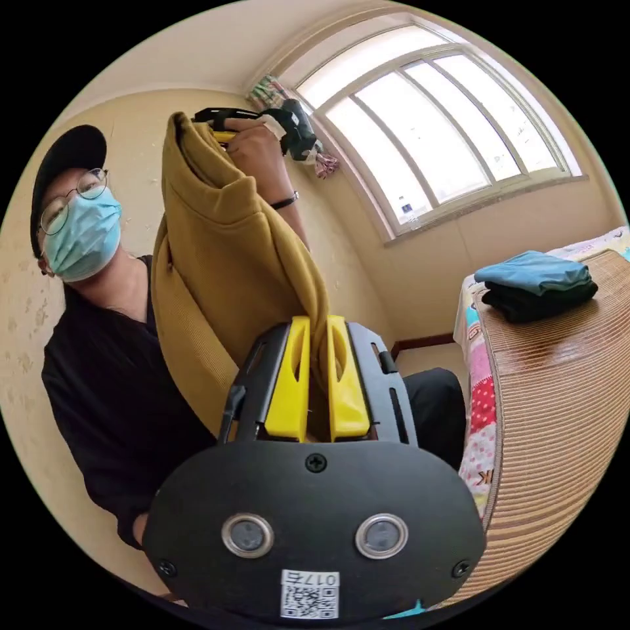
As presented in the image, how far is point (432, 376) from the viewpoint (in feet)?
1.153

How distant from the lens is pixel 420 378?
36.6cm

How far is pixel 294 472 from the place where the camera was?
0.135 feet

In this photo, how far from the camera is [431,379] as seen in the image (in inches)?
13.49

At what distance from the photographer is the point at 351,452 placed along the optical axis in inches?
1.81
